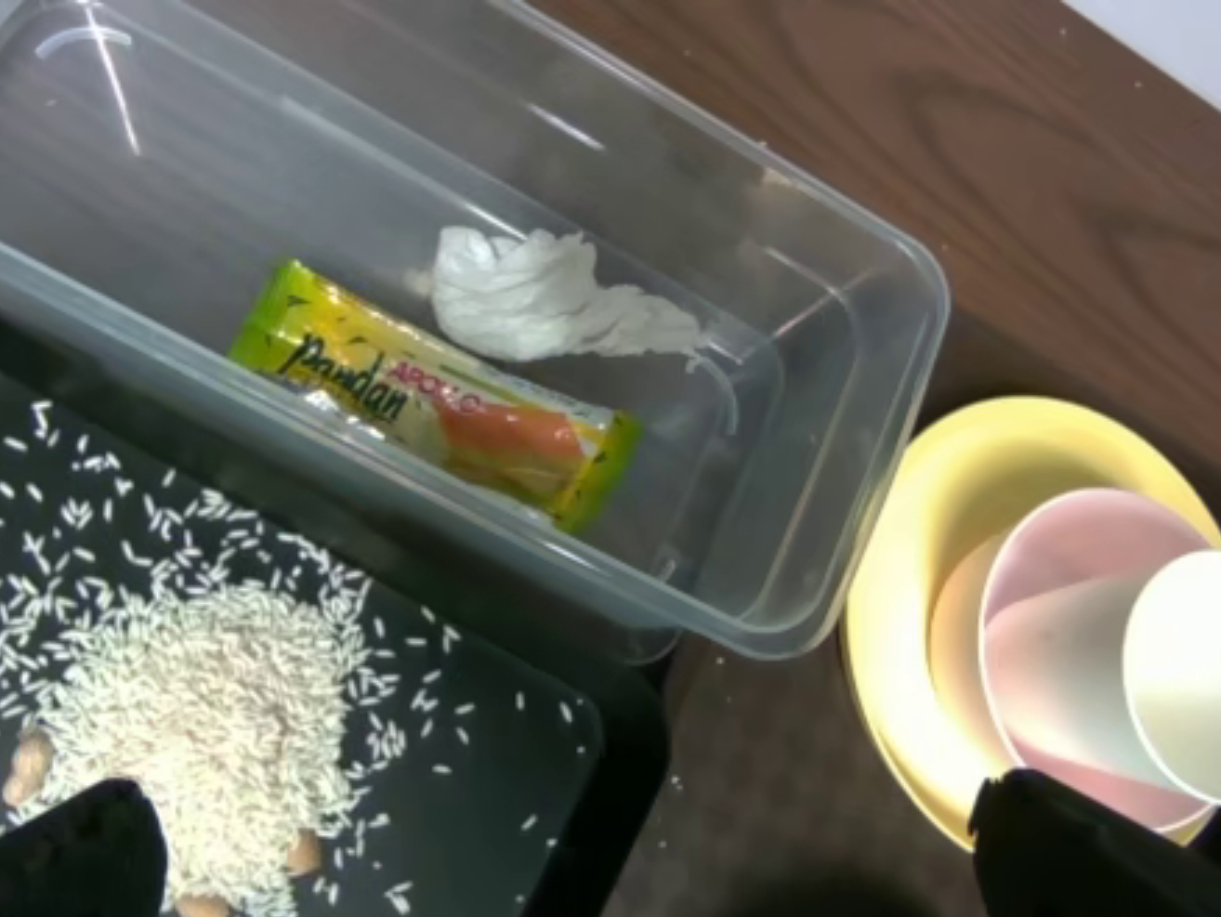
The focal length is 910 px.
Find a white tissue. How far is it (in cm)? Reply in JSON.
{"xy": [519, 302], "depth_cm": 30.3}
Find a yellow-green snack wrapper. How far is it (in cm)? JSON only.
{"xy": [533, 444], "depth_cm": 31.0}
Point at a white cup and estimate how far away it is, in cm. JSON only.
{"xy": [1152, 667], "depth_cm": 27.4}
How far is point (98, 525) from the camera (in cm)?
29.0
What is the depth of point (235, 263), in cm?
31.7
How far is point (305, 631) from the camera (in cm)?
29.8
